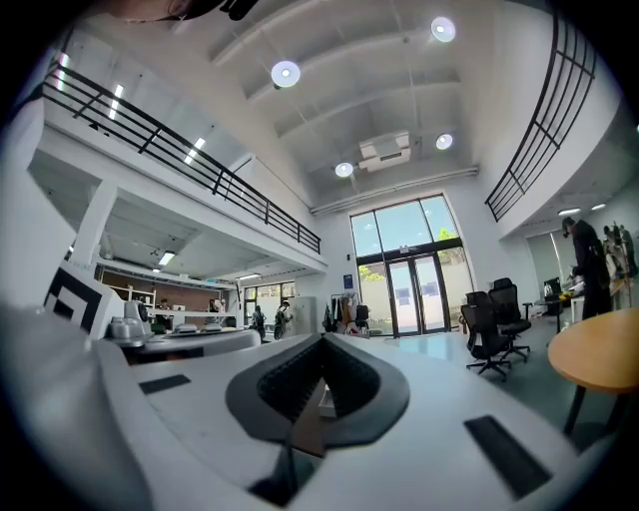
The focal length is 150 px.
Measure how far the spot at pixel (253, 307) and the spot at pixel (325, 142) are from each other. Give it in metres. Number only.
7.17
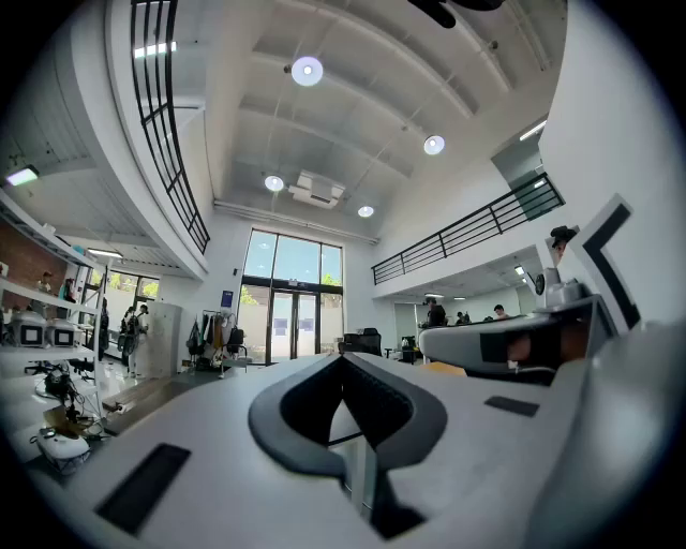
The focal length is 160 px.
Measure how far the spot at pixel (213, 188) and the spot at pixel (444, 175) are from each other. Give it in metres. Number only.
6.83
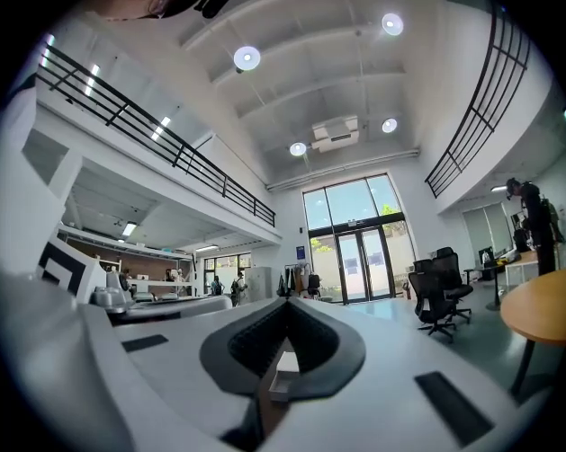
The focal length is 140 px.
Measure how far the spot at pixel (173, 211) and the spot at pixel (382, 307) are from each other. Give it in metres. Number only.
5.54
